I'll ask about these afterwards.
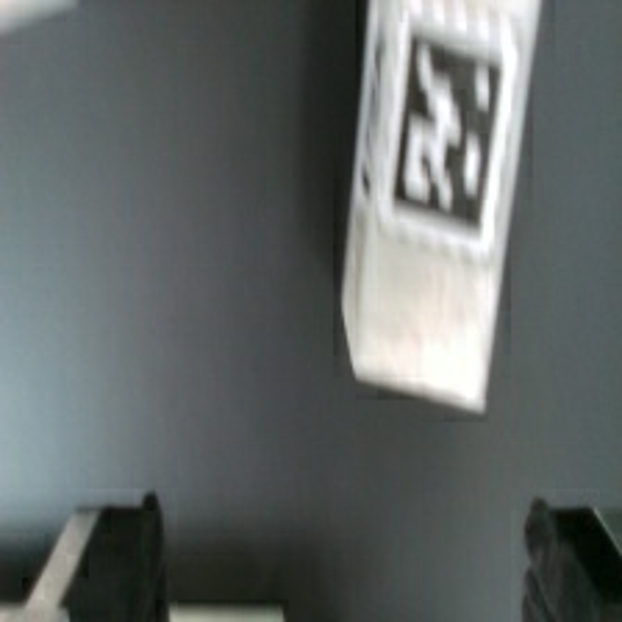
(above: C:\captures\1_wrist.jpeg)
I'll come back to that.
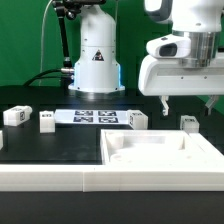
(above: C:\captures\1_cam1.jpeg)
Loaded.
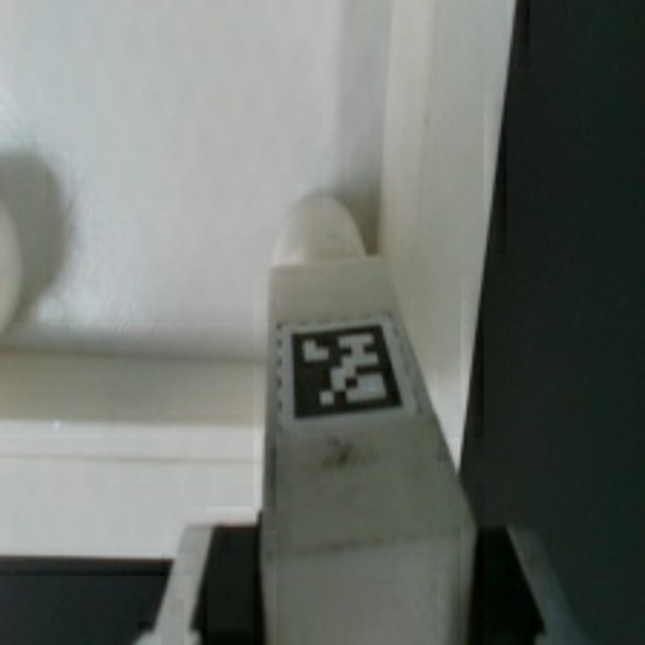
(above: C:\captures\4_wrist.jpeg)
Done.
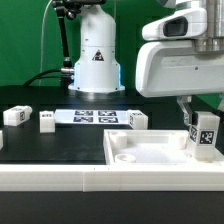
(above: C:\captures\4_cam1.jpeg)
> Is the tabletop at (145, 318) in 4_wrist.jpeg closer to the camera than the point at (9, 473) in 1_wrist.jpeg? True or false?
False.
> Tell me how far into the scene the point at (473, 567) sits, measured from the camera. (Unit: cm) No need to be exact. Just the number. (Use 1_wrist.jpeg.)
14
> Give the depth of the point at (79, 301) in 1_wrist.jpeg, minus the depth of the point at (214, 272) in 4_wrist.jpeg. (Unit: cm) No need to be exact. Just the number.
-3
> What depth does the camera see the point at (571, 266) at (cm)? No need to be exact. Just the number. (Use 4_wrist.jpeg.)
16
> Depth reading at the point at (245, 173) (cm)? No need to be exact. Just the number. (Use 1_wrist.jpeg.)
12
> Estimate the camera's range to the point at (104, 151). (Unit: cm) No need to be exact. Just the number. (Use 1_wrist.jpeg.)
12
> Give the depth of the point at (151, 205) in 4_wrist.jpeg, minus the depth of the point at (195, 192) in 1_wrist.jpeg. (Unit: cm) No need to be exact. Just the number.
2
